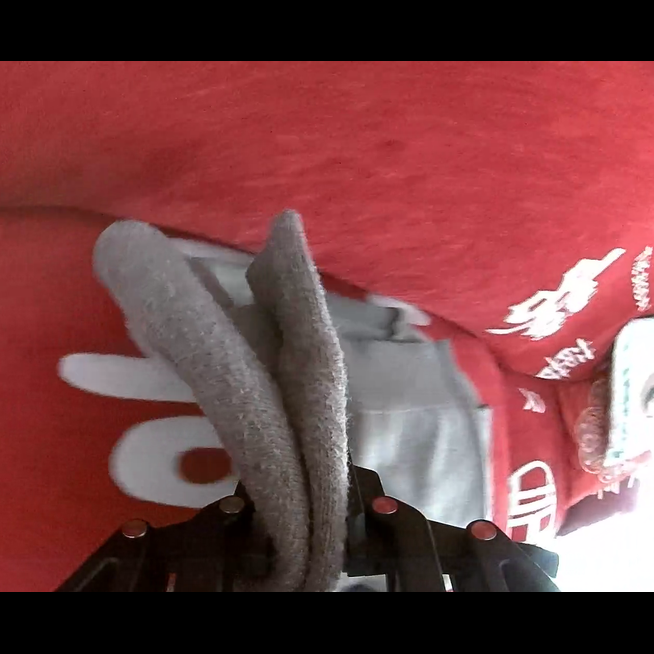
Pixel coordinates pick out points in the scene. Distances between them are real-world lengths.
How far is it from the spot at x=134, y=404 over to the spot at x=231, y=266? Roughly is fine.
The distance is about 13cm.
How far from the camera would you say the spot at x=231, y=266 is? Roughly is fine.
That's 24cm.
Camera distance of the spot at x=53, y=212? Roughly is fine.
16cm or so.
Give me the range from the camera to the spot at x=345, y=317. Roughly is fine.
About 30cm.
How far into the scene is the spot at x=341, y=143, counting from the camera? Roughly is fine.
About 14cm.
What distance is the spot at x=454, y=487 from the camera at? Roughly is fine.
Somewhere near 28cm.
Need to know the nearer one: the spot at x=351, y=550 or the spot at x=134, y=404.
It looks like the spot at x=351, y=550 is nearer.
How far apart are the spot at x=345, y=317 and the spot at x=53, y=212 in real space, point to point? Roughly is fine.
It comes to 27cm.
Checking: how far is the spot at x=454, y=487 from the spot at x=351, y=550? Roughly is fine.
Around 27cm, point to point.
